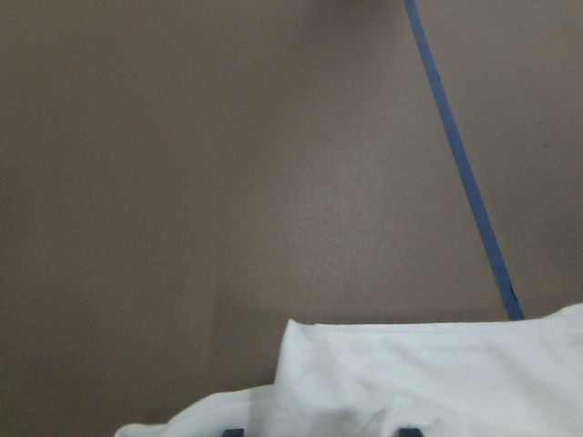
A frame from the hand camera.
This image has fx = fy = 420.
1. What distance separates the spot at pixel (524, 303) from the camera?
around 9.0 inches
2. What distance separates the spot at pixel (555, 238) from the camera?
around 10.1 inches
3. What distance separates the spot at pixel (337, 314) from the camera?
around 7.9 inches
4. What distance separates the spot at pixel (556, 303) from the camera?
around 9.2 inches
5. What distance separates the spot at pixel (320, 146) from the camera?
around 9.8 inches
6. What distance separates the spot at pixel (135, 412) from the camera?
around 6.4 inches
